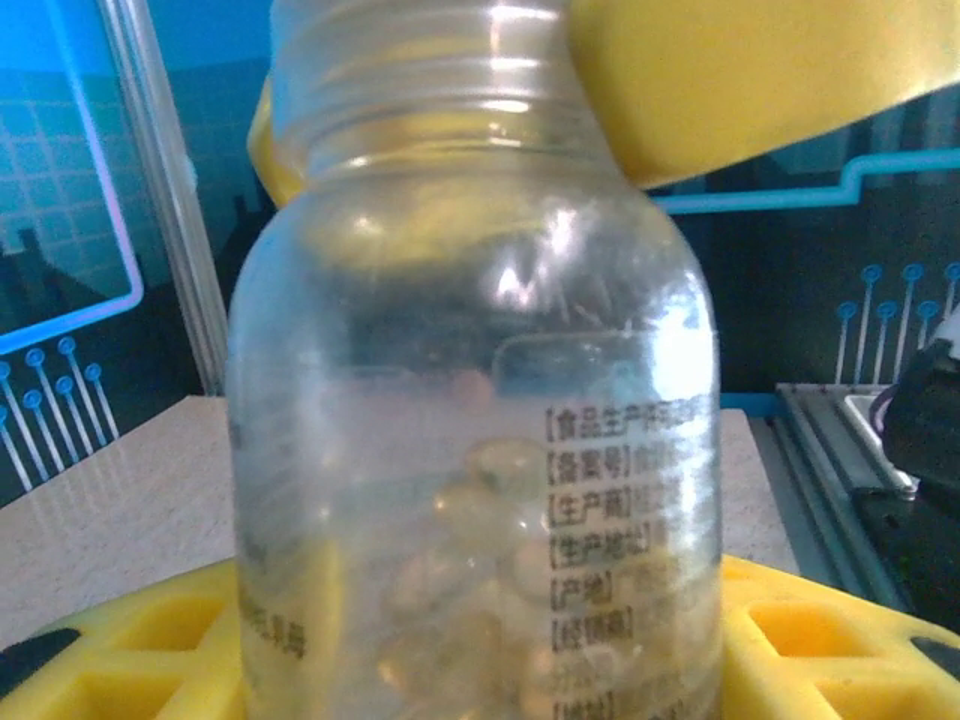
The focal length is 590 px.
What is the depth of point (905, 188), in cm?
55.5
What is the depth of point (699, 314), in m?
0.06
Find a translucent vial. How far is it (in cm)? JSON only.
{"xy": [473, 452], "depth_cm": 5.0}
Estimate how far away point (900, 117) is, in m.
0.54
